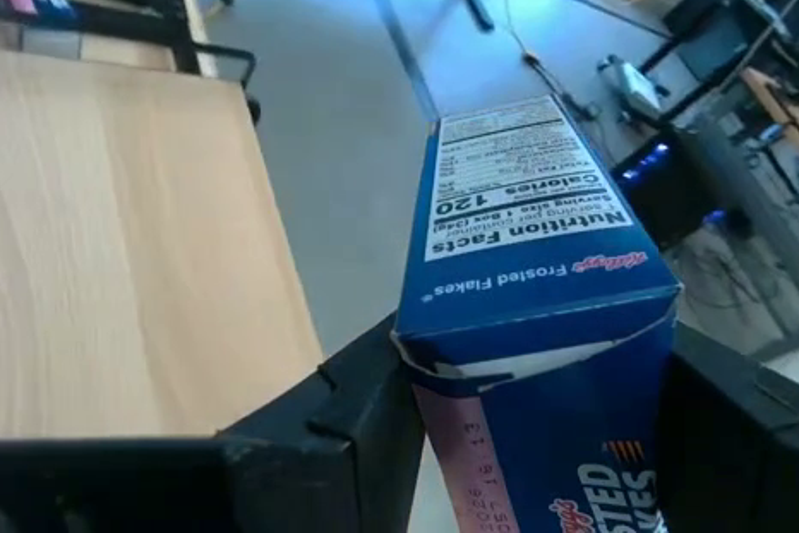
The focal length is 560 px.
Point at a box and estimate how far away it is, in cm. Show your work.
Location: (532, 335)
Edges: (400, 307), (672, 326)
Span in pixels = √((672 - 400)² + (326 - 307)²) = 273 px
True span ≈ 3.8 cm
Depth = focal length · true span / span in pixels = 560 · 3.8 / 273 = 7.8 cm
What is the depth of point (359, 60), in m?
2.328
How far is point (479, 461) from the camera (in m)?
0.083
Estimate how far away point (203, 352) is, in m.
0.340
